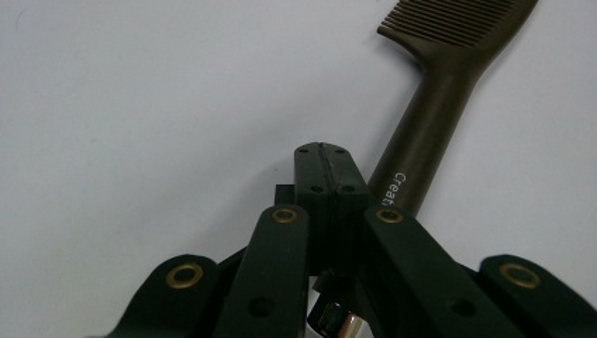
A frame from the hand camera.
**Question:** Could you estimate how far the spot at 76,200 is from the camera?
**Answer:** 4.7 inches

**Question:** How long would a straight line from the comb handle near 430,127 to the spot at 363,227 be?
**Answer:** 2.3 inches

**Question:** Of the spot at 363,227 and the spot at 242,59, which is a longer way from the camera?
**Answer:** the spot at 242,59

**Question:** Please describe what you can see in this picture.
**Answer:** My dark gripper is reaching over a pale, plain surface where a dark brownish comb with a handle lies, with a small shiny object partly hidden beneath the gripper.

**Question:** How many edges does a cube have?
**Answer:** A cube has twelve edges.

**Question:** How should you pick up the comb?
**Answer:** Grip it gently around the handle.

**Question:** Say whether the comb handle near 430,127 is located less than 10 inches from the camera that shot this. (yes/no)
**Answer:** yes

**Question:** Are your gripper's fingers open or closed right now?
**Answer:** They look closed, with the two fingertips pressed together.

